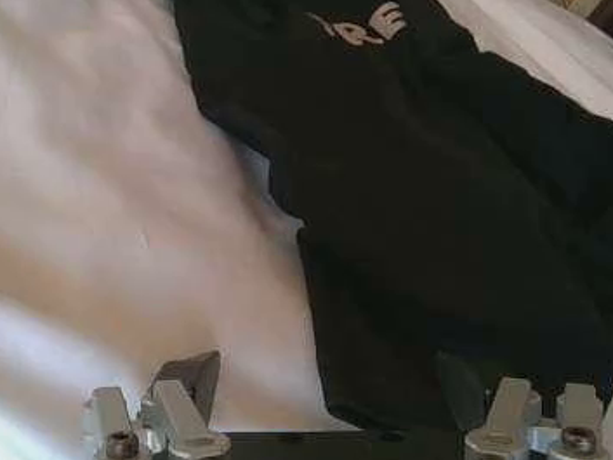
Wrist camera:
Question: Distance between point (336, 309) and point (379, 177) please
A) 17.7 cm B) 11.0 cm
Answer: B

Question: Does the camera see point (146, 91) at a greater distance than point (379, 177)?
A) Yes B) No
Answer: B

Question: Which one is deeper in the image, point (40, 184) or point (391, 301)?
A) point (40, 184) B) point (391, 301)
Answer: B

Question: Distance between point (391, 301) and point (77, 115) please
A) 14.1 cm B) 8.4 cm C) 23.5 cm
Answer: A

